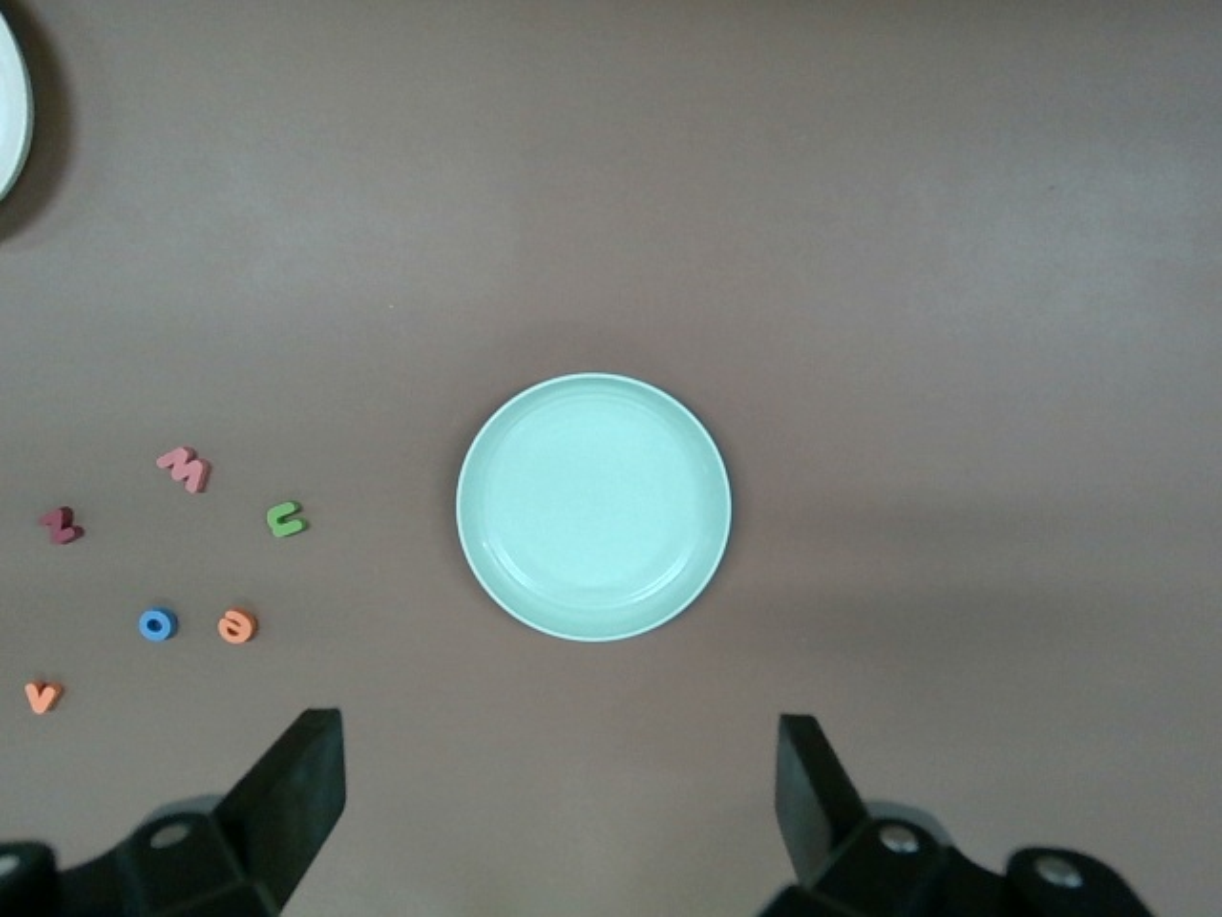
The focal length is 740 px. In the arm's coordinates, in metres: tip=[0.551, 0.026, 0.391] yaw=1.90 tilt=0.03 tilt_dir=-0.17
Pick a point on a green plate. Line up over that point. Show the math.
Green plate: pixel (594, 505)
Going straight down, the gripper lands at: (602, 468)
Gap right in the picture ≈ -0.006 m
Gap up in the picture ≈ -0.027 m
Picture right, in the arm's axes = (cos(yaw), sin(yaw)) = (cos(1.90), sin(1.90)) = (-0.323, 0.946)
Picture up, in the arm's axes = (-sin(yaw), cos(yaw)) = (-0.946, -0.323)
Move = gap right × picture right + gap up × picture up = -0.006 × (-0.323, 0.946) + (-0.027) × (-0.946, -0.323) = (0.027, 0.003) m
New position = tip + move = (0.551, 0.026) + (0.027, 0.003) = (0.578, 0.029) m
Distance to move = √(0.027² + 0.003²) = 0.027 m
Lined up before moving (within 0.02 m)? 0.027 ≥ 0.02, so no
